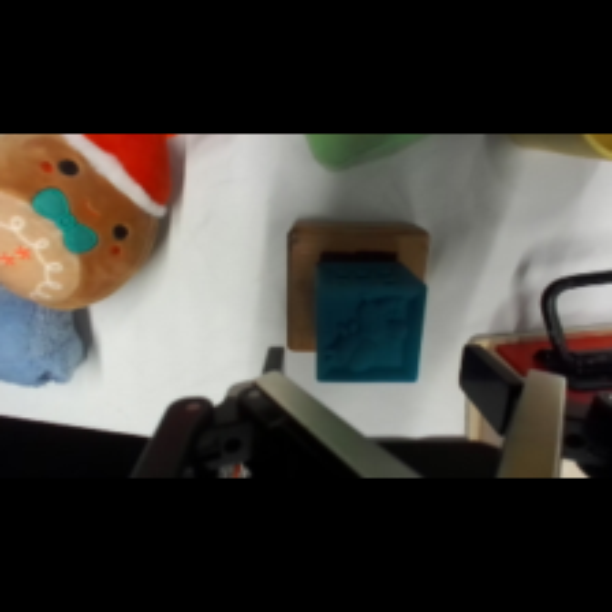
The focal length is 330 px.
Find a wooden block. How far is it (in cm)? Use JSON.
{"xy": [310, 241], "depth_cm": 20.2}
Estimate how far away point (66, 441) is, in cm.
31.9
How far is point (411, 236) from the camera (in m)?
0.204
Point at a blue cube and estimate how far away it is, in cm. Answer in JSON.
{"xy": [370, 318], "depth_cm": 17.1}
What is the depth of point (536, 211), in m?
0.233
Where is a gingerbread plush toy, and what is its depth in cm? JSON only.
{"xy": [80, 214], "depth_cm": 17.8}
